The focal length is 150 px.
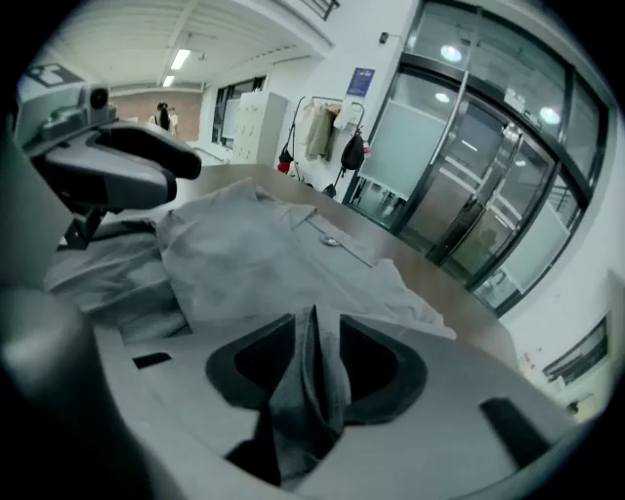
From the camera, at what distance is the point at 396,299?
19.1 cm

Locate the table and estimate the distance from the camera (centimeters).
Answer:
(436,276), 29.7 centimeters

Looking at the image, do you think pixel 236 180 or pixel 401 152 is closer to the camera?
pixel 236 180

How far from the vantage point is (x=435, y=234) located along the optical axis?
5.792 ft

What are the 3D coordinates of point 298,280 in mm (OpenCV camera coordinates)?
(-20, 45, 181)

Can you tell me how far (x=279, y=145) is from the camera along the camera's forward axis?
238.9 cm

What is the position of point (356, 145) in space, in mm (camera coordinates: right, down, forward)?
(473, -1104, 1431)

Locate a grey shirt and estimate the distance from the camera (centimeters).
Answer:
(264, 244), 21.0 centimeters

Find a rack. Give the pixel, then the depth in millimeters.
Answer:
(326, 127), 1507 millimeters

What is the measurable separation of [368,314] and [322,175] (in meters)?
2.286

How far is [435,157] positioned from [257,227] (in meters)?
2.233

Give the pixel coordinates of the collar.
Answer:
(332,240)

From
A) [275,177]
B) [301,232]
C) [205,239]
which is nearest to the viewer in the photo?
[205,239]

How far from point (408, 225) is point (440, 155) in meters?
1.054

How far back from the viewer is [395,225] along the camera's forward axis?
2.019 m

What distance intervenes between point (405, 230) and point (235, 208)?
2.337 m

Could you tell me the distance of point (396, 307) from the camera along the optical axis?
181 mm

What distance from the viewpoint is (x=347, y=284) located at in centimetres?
19.7

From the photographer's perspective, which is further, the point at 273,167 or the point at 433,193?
the point at 273,167

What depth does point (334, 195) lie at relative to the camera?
1.991 m

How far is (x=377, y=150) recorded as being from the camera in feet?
6.042
